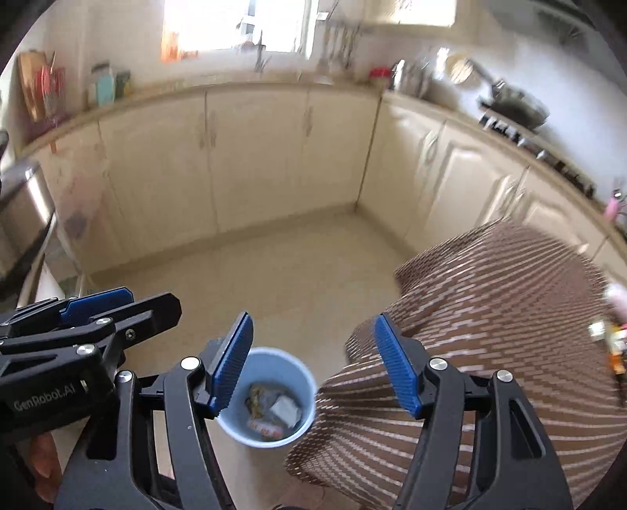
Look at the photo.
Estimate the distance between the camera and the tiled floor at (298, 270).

112.3cm.

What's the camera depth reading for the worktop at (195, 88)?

64.1cm.

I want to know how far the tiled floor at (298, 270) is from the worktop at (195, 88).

90.0cm.

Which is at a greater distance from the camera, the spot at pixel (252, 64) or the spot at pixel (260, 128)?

The spot at pixel (252, 64).

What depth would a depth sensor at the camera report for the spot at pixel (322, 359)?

81.5cm.

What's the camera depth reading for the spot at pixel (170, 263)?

105.8cm.

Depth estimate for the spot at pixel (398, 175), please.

113.8cm.

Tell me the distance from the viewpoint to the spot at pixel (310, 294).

103.0cm.

